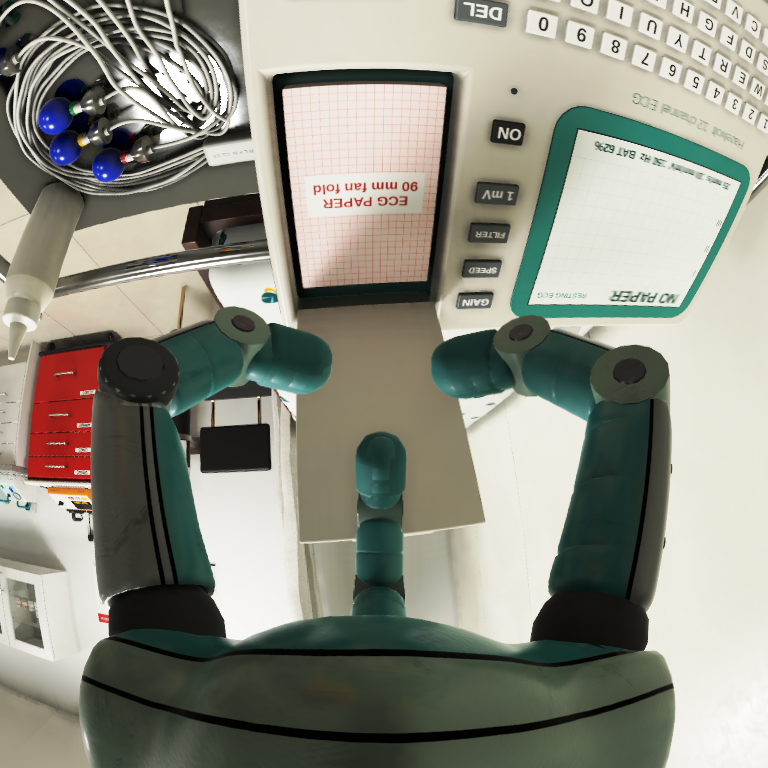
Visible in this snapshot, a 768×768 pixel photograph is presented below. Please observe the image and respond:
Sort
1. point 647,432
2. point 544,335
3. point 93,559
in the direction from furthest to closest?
point 93,559 → point 544,335 → point 647,432

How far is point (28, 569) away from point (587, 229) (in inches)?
125.67

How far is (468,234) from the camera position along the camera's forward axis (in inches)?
9.48

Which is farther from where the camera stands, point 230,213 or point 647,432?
point 230,213

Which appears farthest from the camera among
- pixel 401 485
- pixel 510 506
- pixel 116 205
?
pixel 510 506

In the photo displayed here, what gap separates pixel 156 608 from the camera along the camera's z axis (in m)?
0.042

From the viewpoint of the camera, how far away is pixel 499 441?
4.411 feet

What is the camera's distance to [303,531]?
0.639 feet

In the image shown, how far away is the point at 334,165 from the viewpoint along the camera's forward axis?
0.204 metres

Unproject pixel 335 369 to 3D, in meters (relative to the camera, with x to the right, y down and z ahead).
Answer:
(-0.031, -0.009, 0.251)

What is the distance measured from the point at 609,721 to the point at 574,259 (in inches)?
11.49

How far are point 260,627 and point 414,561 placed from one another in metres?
1.004

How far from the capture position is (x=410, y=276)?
274mm

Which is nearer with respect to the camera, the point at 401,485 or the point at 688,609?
the point at 401,485

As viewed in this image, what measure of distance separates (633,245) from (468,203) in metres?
0.145

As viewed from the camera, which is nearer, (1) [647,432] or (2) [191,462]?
(1) [647,432]

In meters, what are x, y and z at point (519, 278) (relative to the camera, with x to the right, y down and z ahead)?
(0.100, -0.078, 0.271)

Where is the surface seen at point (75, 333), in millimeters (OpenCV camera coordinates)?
(-1908, -312, 1896)

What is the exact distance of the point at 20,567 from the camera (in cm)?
164.6

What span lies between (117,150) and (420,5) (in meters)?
0.261

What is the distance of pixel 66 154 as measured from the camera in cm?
20.0

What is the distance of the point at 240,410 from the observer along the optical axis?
2.316 m

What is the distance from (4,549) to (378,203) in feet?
11.825
